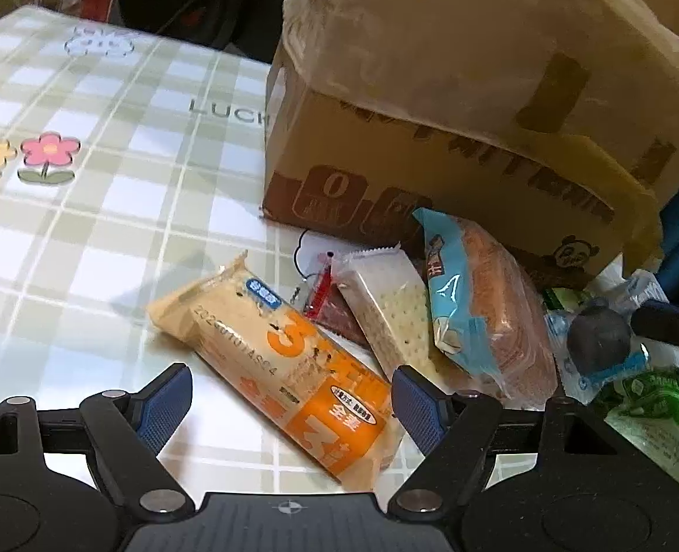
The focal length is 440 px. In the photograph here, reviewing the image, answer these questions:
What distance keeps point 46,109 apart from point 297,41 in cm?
19.5

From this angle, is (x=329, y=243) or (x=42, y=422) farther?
(x=329, y=243)

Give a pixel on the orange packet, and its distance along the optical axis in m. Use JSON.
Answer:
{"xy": [300, 371], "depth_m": 0.179}

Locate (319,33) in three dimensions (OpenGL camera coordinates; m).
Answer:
(-0.007, 0.115, -0.187)

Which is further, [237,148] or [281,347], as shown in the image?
[237,148]

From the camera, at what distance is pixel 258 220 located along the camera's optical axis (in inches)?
10.54

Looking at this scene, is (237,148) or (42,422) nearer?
(42,422)

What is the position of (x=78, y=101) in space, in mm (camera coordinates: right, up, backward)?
(-197, 134, -273)

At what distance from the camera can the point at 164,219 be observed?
0.782 feet

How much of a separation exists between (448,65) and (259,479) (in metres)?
0.209

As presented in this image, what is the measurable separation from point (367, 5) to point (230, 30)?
3.724 ft

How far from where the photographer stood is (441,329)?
220 millimetres

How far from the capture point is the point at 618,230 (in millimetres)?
291

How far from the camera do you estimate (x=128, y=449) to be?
0.232 feet

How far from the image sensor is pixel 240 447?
17.8cm

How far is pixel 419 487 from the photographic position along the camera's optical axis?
6.6 cm

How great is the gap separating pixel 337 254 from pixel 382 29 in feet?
0.466

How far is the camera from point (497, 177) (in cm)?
24.7
